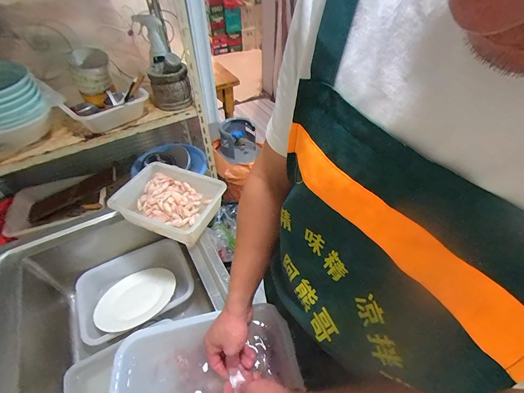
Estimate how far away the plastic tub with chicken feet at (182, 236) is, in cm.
81.6
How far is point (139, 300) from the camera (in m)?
0.847
